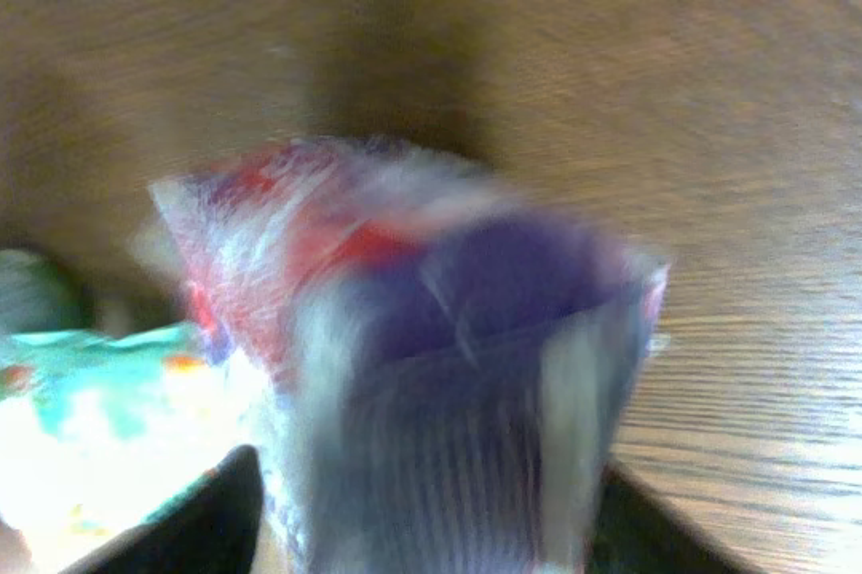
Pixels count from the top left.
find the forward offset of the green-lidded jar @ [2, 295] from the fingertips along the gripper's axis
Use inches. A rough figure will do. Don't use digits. five inches
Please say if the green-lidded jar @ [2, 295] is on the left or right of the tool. left
